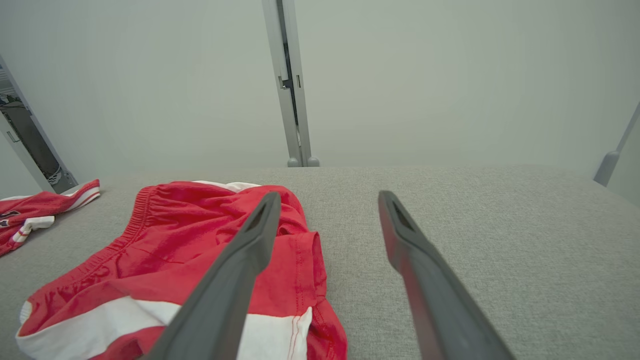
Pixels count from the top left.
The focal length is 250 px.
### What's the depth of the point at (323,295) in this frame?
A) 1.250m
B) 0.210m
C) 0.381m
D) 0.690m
B

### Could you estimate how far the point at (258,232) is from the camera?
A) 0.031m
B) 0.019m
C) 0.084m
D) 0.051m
C

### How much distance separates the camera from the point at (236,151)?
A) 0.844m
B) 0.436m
A

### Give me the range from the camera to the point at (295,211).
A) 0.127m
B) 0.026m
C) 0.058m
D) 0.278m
D

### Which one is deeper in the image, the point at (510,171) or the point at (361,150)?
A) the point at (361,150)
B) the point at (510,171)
A

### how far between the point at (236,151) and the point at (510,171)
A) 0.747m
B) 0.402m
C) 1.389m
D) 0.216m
A

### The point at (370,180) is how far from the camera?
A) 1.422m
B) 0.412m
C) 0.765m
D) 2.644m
B

